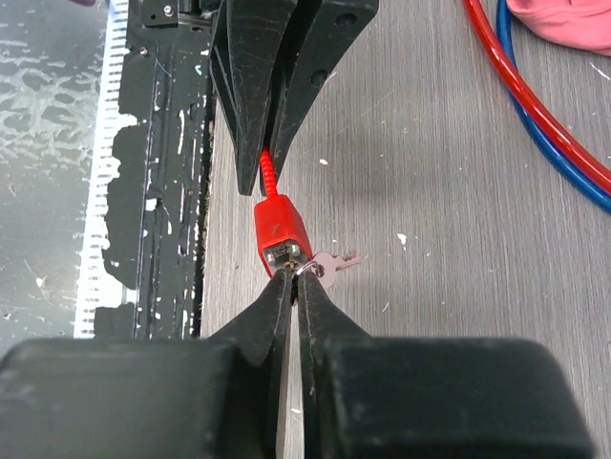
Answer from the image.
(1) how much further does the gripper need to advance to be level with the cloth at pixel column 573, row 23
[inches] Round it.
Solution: 11 inches more.
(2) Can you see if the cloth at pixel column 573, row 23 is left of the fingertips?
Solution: No
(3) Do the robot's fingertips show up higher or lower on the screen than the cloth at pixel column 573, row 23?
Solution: In the photo, the robot's fingertips appear lower than the cloth at pixel column 573, row 23.
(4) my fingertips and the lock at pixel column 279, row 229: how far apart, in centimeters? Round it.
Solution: Around 2 centimeters to the lock at pixel column 279, row 229.
